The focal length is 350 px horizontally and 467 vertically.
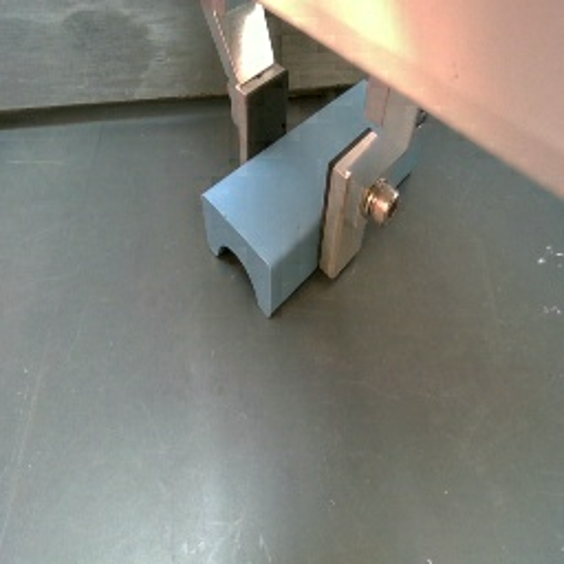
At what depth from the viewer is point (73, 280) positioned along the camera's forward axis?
0.457 ft

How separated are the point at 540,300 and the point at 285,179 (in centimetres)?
10.7

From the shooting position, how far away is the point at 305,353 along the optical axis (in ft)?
0.40

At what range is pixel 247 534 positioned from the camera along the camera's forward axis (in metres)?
0.10

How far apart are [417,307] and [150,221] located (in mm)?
117

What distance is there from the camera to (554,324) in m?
0.13

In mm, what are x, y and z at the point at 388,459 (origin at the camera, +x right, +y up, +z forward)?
(35, -40, 105)

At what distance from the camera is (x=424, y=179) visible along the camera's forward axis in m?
0.17

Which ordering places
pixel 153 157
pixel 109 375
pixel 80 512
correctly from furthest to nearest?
pixel 153 157 > pixel 109 375 > pixel 80 512

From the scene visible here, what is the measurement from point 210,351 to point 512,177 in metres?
0.16

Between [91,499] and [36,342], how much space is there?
53mm

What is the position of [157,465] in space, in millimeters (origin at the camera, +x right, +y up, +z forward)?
(-36, -41, 104)

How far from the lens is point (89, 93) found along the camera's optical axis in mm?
190

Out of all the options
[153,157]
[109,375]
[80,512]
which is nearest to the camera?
[80,512]

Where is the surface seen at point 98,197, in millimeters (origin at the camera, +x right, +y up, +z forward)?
(-85, 31, 165)

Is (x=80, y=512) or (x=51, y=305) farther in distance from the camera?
(x=51, y=305)

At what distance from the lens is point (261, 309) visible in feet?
0.43

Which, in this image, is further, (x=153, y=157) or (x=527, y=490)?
(x=153, y=157)

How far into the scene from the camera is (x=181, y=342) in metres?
0.12

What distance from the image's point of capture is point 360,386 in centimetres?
11.7

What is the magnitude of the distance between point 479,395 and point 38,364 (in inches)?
6.01

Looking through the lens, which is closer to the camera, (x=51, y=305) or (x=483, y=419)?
(x=483, y=419)
